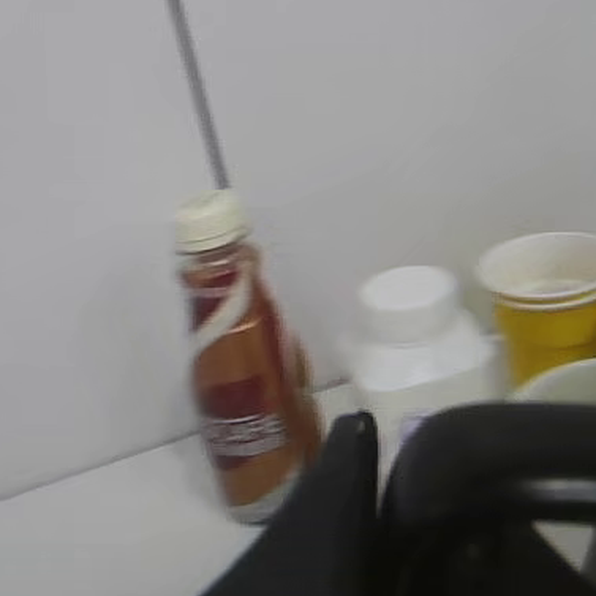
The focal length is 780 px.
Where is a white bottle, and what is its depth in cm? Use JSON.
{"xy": [426, 361], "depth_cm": 30.8}
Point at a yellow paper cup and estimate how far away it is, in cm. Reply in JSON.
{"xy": [552, 282], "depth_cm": 41.2}
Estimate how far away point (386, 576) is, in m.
0.082
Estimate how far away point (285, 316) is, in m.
0.470
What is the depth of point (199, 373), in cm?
35.8
